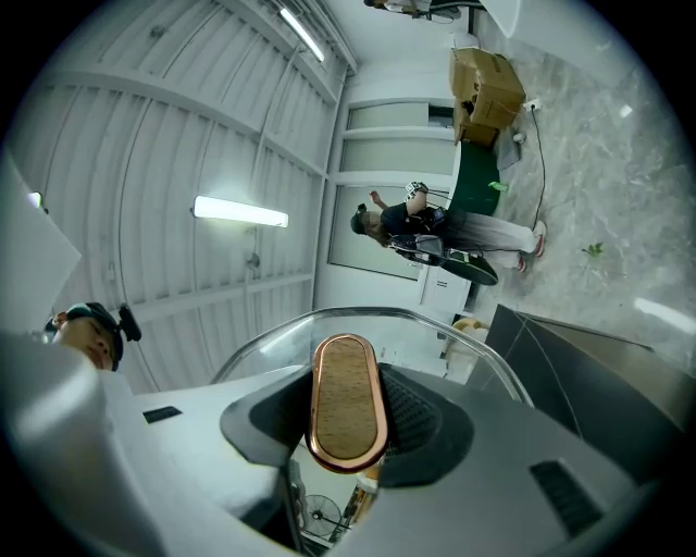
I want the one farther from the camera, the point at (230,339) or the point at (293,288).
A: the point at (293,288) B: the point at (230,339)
A
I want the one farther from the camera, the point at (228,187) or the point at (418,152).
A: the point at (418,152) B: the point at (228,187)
A
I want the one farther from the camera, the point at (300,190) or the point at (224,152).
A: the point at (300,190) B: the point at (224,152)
A
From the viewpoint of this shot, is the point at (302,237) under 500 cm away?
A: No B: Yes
B
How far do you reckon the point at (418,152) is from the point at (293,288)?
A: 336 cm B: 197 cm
A
